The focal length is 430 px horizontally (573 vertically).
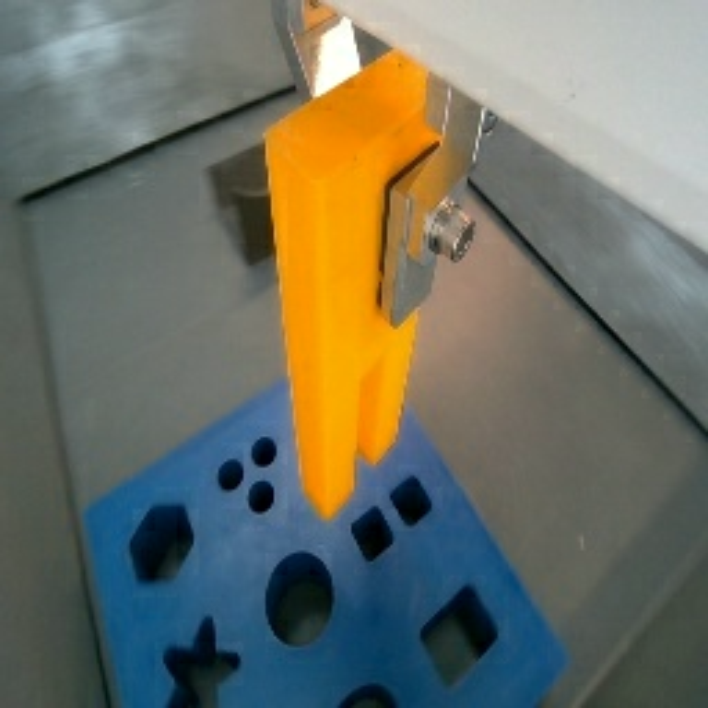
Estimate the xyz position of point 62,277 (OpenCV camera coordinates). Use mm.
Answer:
(-311, -65, 471)

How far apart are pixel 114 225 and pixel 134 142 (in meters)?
0.107

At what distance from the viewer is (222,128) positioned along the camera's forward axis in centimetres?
60.5

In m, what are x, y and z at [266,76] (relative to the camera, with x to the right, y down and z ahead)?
(-0.115, -0.307, 0.626)

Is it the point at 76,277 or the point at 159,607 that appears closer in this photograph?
the point at 159,607

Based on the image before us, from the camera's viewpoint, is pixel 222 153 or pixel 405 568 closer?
pixel 405 568

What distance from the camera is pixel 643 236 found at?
0.420m

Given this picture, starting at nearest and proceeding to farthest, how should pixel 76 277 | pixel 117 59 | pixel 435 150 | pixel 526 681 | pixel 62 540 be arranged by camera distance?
pixel 435 150
pixel 526 681
pixel 62 540
pixel 76 277
pixel 117 59

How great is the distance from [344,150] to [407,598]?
0.228m

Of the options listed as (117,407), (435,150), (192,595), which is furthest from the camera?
(117,407)

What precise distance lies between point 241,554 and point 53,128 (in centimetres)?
49.2

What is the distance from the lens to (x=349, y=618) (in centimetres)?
26.5

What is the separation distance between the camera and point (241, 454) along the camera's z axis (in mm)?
316

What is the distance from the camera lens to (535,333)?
1.421ft

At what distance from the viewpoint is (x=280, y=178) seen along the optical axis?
0.112 m

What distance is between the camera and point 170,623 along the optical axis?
0.264m

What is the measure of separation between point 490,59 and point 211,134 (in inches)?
23.62

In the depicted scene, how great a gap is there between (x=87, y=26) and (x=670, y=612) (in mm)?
752

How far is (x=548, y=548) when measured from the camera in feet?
1.095

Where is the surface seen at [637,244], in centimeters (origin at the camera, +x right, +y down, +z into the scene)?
(28.7, -8.3, 42.2)

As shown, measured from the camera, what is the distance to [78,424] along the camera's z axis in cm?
38.5

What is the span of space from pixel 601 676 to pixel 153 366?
1.350ft

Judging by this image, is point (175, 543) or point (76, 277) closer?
point (175, 543)
